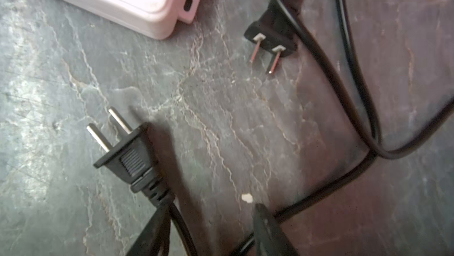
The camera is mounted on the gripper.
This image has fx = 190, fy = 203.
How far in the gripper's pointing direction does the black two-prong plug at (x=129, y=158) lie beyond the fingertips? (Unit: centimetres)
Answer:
About 1.1cm along the axis.
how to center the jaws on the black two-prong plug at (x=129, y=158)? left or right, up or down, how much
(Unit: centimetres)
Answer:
Move the gripper 4.1cm left and 2.4cm up.
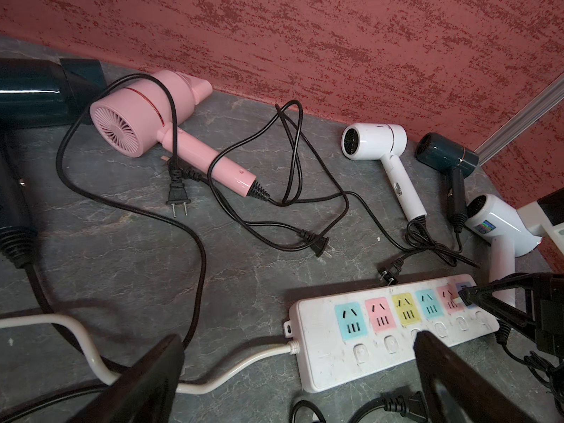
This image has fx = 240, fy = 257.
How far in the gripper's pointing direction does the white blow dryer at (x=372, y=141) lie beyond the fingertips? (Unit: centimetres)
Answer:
About 38.4cm along the axis.
